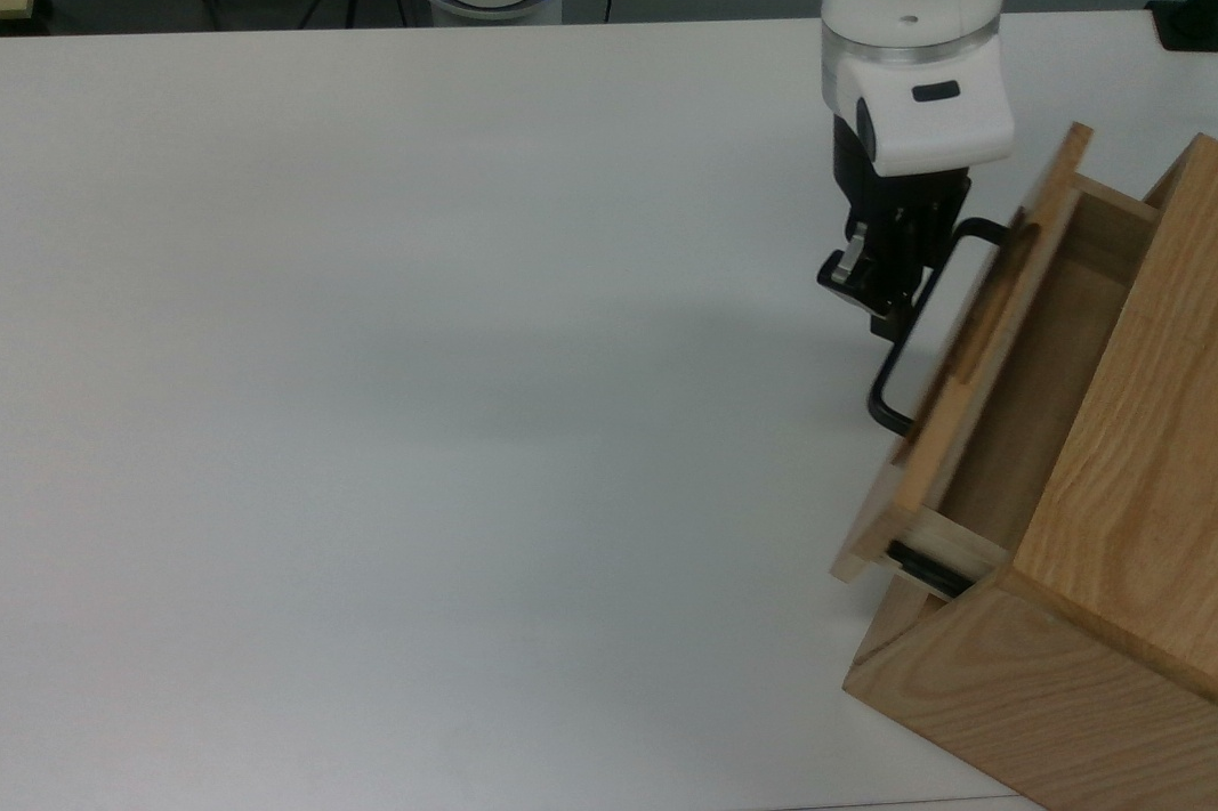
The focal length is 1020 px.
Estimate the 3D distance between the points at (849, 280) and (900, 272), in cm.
4.8
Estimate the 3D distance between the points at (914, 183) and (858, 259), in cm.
5.8
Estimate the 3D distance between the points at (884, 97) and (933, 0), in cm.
4.7
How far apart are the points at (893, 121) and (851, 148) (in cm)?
7.6
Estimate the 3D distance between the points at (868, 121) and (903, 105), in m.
0.018
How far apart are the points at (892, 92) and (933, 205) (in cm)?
12.8
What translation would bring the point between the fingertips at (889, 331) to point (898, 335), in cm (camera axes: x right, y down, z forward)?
0.2, 0.4, -1.4
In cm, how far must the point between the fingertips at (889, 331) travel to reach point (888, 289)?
5.4
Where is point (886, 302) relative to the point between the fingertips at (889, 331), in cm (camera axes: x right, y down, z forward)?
-1.9, -1.4, -5.5
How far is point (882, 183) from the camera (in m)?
0.558
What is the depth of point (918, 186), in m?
0.556
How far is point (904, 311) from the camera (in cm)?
65.7
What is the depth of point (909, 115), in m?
0.484
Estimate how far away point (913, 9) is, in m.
0.480
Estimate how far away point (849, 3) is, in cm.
49.7
